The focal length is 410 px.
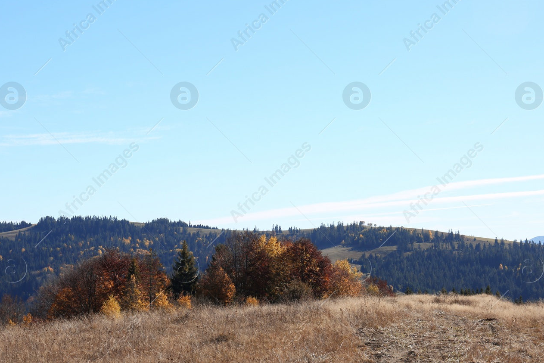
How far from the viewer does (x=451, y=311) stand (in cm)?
2027

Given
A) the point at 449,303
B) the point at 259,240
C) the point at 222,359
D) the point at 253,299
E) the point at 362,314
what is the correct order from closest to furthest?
1. the point at 222,359
2. the point at 362,314
3. the point at 449,303
4. the point at 253,299
5. the point at 259,240

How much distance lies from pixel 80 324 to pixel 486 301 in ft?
75.8

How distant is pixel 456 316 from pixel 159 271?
56763 millimetres

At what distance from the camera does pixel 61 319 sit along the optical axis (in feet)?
65.3

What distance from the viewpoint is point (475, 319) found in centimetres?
1760

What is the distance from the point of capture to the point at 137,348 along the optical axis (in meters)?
12.6

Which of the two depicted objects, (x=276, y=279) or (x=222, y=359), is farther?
(x=276, y=279)

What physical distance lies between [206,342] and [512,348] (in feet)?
30.4

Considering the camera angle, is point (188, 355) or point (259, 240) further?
point (259, 240)

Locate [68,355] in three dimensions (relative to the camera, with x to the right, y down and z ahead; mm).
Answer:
(-6072, 5247, 12096)

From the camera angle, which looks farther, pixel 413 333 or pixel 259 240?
pixel 259 240

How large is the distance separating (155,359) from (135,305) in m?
43.5

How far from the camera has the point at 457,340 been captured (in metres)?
13.2

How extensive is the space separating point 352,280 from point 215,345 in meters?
70.5

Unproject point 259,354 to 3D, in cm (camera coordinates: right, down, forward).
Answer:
(-34, 490, 1142)

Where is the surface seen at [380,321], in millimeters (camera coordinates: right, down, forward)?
(4198, 5484, 15717)

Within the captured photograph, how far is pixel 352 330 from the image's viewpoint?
46.2ft

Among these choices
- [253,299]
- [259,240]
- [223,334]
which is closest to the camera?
[223,334]

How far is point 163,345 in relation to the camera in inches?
497

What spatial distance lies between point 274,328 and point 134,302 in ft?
140

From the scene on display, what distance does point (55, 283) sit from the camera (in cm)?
7155

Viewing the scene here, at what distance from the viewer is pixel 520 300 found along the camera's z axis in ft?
111
